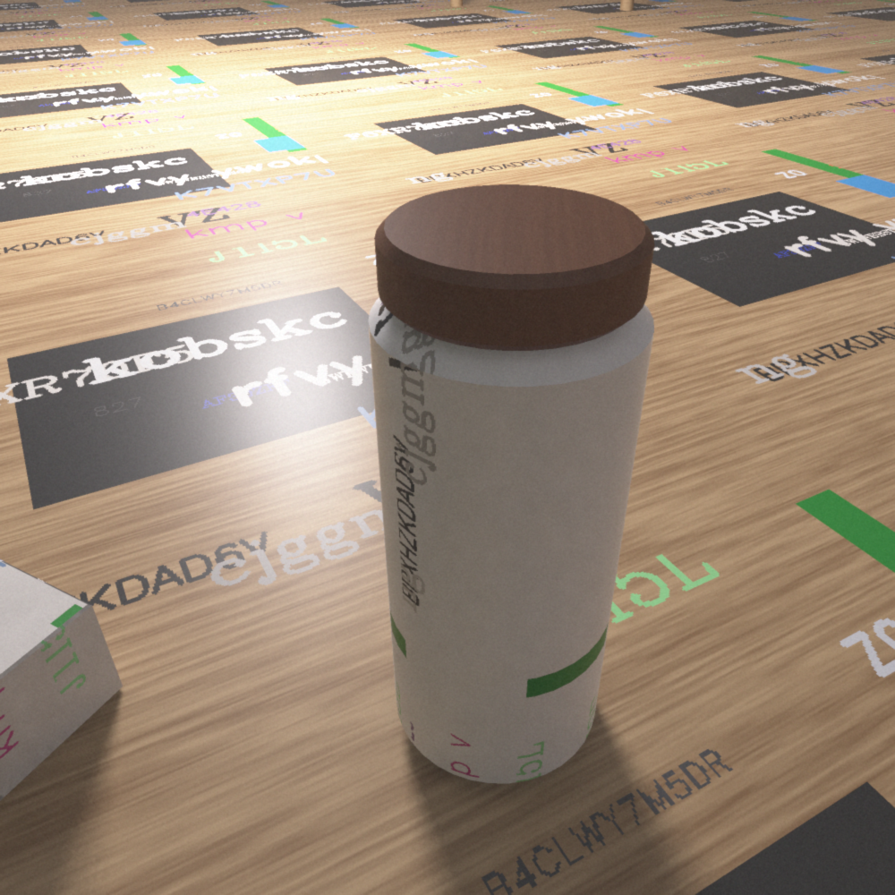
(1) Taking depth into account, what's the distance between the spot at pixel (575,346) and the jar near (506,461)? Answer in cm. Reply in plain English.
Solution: About 2.6 centimeters apart.
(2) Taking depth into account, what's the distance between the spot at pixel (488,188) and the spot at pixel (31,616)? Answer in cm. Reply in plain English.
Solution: About 17.4 centimeters apart.
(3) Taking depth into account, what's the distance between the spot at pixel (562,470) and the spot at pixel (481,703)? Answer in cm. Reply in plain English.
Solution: About 7.4 centimeters apart.
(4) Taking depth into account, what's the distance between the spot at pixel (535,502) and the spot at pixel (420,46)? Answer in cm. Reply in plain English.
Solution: About 134.4 centimeters apart.
